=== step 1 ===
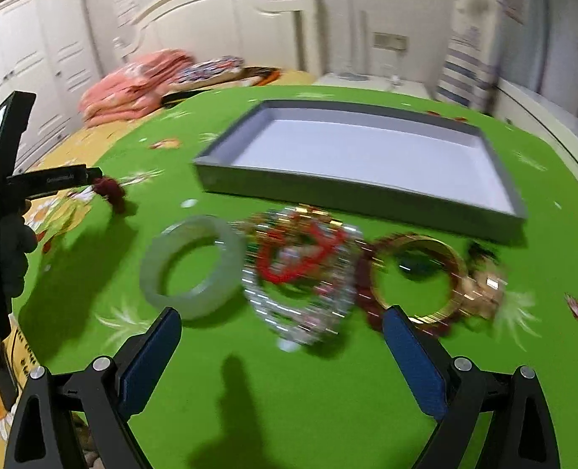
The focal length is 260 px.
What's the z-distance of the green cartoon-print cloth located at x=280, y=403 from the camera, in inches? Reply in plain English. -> I'd say 4.4 in.
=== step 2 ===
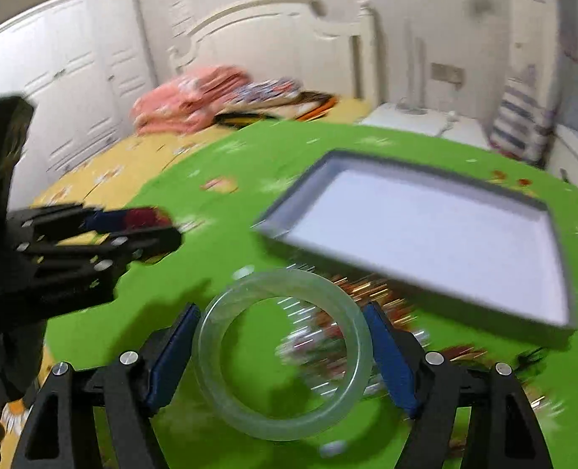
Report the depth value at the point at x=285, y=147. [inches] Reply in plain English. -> Somewhere near 16.6 in.
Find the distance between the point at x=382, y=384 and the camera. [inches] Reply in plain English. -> Roughly 5.3 in.
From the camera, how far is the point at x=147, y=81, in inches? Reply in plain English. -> Roughly 71.8 in.
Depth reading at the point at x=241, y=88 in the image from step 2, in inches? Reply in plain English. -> The point at x=241, y=88 in the image from step 2 sits about 43.5 in away.
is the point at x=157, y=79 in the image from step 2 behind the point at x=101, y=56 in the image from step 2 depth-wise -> Yes.
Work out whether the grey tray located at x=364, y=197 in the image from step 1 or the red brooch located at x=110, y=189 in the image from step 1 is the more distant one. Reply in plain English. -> The farther one is the red brooch.
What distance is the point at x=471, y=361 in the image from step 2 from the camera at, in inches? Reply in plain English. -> About 5.0 in from the camera.
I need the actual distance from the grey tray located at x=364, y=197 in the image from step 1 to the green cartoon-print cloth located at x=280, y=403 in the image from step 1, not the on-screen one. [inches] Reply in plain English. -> 5.8 in or so.
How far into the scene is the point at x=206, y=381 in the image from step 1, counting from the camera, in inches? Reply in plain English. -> Approximately 4.8 in.
